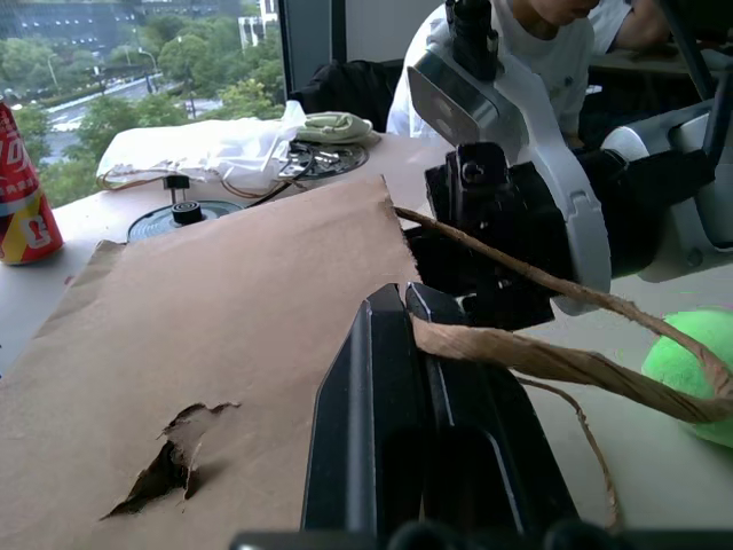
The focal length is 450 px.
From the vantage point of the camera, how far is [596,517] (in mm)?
200

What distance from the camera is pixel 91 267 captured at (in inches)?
8.67

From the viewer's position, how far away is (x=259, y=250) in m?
0.181

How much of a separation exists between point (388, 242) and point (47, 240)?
1.479 ft

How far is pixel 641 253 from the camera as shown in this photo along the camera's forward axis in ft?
0.537

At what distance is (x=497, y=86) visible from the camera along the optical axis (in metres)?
0.155

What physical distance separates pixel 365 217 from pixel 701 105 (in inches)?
5.00

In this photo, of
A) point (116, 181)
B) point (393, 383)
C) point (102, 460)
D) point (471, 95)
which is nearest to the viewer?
point (393, 383)

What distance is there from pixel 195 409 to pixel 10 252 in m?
0.452

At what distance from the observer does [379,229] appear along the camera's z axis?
162mm

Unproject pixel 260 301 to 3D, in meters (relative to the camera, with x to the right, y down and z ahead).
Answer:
(-0.036, 0.008, 0.152)

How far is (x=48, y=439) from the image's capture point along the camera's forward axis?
0.128 metres

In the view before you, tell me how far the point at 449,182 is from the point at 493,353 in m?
0.097

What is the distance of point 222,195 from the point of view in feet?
1.869

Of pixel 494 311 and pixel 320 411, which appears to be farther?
pixel 494 311

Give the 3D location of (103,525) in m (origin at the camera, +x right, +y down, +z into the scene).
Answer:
(-0.058, 0.055, 0.098)

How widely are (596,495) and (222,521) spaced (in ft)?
0.614

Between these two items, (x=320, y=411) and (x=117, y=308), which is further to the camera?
(x=117, y=308)

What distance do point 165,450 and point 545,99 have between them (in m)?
0.160

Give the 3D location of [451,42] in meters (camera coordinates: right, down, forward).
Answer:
(0.030, -0.083, 0.158)

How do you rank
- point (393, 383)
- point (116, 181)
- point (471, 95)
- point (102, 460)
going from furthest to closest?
point (116, 181), point (471, 95), point (102, 460), point (393, 383)

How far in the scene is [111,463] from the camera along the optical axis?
113mm
